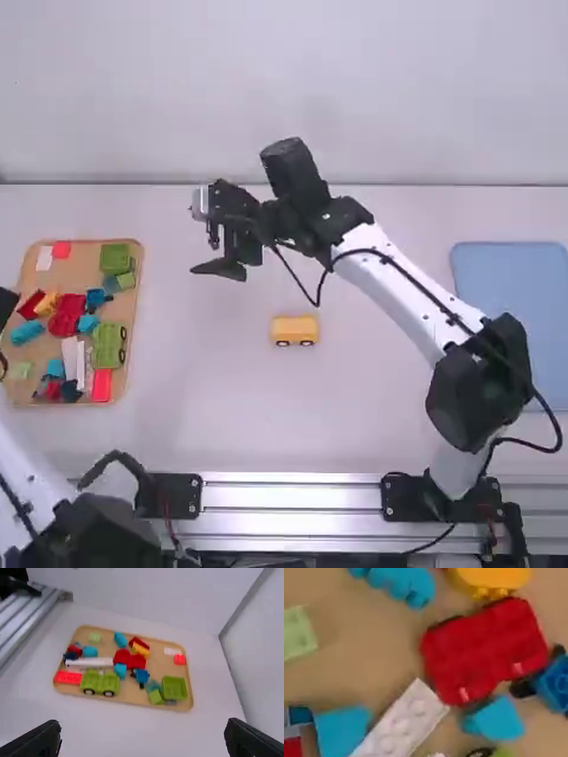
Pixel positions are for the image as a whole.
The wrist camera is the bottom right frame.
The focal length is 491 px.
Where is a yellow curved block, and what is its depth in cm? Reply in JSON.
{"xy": [489, 576], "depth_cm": 36.3}
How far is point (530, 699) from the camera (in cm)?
38.7
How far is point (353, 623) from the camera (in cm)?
34.9
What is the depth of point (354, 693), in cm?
33.8
